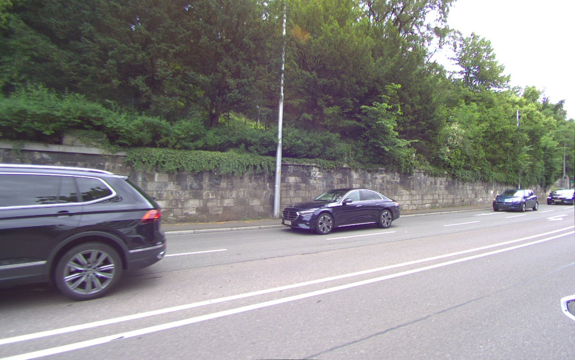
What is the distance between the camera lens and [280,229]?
1025 centimetres

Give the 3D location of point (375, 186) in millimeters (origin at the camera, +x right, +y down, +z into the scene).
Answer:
(4885, 232, 16693)

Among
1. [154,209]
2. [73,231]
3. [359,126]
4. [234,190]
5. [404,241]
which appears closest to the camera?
[73,231]

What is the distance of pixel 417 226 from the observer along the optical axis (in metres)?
11.2

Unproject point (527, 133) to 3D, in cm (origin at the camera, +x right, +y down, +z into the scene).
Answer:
(2482, -481, 3072)

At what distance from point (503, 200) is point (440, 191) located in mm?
3803

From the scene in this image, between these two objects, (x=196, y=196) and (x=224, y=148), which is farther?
(x=224, y=148)

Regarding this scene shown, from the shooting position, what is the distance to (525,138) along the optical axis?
29.9m

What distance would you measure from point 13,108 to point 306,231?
8.99 meters

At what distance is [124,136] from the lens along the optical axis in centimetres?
980

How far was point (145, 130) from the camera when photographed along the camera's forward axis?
1010cm

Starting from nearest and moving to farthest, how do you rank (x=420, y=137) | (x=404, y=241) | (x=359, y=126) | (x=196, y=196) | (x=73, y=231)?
(x=73, y=231)
(x=404, y=241)
(x=196, y=196)
(x=359, y=126)
(x=420, y=137)

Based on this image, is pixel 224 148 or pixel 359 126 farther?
pixel 359 126

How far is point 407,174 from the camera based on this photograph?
18577 mm

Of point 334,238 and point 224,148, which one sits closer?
point 334,238

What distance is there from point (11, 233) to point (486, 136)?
96.3ft

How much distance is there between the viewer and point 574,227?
10.9m

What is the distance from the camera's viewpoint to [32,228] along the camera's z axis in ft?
11.5

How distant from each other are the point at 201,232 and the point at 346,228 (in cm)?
497

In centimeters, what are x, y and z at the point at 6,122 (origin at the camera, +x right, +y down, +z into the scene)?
(-780, -158, 812)

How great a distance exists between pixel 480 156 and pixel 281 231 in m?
22.2

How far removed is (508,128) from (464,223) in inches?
724

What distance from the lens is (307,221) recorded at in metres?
9.93
